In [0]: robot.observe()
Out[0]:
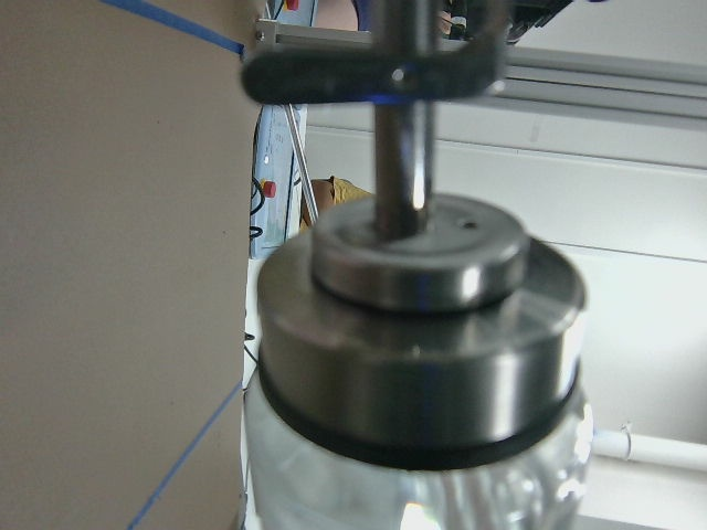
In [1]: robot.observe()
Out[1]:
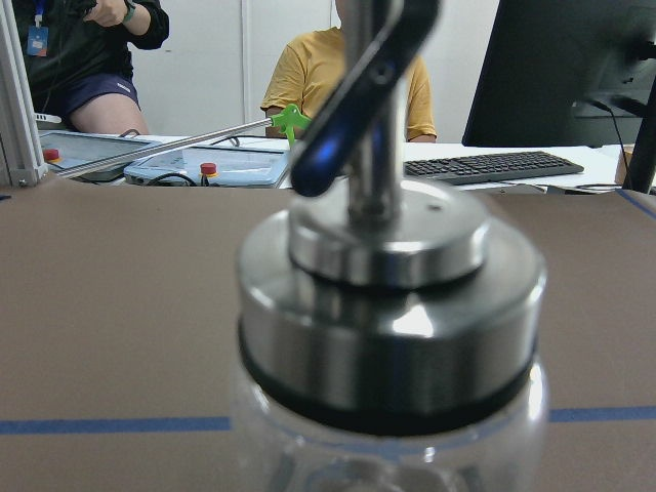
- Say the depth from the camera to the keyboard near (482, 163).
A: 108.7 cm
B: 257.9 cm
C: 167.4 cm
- A
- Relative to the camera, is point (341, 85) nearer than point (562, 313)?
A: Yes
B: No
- A
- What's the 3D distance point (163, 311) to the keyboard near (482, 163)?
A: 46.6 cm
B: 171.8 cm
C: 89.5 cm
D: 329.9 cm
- C
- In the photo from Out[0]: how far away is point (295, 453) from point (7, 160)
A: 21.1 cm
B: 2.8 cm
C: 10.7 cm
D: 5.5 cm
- A
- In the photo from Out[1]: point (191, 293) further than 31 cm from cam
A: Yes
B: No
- A
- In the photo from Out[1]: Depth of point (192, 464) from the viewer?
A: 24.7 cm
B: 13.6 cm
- A
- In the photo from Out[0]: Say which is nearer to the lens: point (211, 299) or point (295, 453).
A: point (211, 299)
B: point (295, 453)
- B
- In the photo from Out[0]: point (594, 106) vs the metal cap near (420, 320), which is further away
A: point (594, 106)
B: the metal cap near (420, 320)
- A
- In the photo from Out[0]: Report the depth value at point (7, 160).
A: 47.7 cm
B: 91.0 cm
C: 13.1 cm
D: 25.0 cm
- D
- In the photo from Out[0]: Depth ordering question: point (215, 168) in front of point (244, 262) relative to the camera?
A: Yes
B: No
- A
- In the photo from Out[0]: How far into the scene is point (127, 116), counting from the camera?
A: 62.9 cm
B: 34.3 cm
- B
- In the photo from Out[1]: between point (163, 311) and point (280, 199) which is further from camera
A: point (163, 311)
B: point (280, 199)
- B
